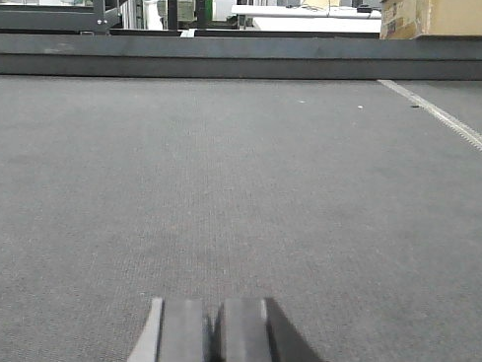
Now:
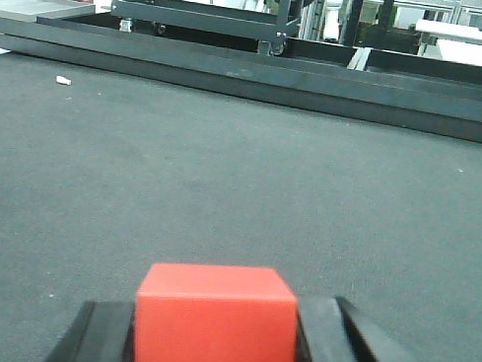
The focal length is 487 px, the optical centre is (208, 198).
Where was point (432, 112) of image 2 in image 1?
[263, 58]
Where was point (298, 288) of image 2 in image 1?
[167, 228]
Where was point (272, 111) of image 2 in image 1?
[105, 83]
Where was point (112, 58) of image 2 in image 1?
out of view
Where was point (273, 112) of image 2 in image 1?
[107, 84]
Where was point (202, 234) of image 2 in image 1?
[40, 202]
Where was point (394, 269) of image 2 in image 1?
[264, 190]
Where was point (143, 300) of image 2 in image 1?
moved
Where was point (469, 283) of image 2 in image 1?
[338, 186]
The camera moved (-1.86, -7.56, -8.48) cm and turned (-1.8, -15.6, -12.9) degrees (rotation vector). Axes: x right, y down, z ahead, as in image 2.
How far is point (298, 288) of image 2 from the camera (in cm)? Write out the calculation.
Same point in image 1: (167, 228)
Lens distortion: small
Corrected for the turn = (167, 228) rotated by (1.8, 15.6, 12.9) degrees = (296, 218)
Parallax in y = 218 - 288 = -70 px
Pixels from centre = 218 - 198 = 20 px
Depth = (focal length * move down - pixels from centre * move ahead) / parallax = (487 * (-7.56) - 20 * (-8.48)) / (-70) = (-3681.72 - (-169.6)) / (-70) = -3512.12 / (-70) = 50.2 cm
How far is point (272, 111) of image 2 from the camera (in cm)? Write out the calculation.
Same point in image 1: (105, 83)
Lens distortion: small
Corrected for the turn = (105, 83) rotated by (1.8, 15.6, 12.9) degrees = (268, 63)
Parallax in y = 63 - 111 = -48 px
Pixels from centre = 63 - 198 = -135 px
Depth = (focal length * move down - pixels from centre * move ahead) / parallax = (487 * (-7.56) - (-135) * (-8.48)) / (-48) = (-3681.72 - 1144.8) / (-48) = -4826.52 / (-48) = 100.6 cm
